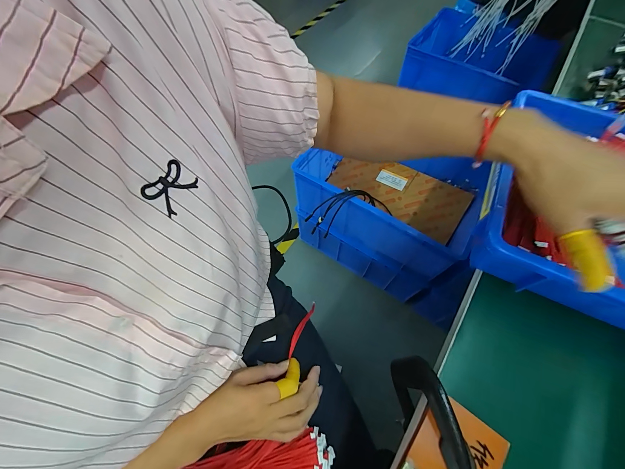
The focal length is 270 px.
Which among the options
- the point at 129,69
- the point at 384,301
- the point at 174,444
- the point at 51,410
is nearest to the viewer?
the point at 129,69

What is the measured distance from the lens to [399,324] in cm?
94.9

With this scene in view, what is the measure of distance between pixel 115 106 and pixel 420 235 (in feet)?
2.216

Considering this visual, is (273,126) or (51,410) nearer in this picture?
(51,410)

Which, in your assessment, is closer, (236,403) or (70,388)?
(70,388)

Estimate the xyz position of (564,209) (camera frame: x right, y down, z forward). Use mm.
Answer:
(215, -21, 233)

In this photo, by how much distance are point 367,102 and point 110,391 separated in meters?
0.355

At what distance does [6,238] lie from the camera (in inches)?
5.68

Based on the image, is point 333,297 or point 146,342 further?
point 333,297

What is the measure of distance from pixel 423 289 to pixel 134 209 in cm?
86.0

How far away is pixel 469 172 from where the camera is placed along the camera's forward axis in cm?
90.8

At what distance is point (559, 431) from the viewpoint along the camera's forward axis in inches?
15.74

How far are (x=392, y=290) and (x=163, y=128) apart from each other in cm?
98.4

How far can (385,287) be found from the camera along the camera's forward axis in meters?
1.055

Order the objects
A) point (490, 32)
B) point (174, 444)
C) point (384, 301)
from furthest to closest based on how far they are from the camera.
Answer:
point (490, 32), point (384, 301), point (174, 444)

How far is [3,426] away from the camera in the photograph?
0.547 ft

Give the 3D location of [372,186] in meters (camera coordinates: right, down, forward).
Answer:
(0.212, -0.169, 0.961)

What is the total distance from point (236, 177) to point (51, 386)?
0.200 meters

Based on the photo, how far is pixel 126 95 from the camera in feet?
0.542

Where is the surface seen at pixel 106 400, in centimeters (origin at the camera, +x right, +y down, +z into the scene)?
(-15.5, 12.4, 20.5)

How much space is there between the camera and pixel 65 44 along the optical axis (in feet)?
0.458

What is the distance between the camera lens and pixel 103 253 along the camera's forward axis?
19.3 cm

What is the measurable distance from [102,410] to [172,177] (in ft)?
0.595
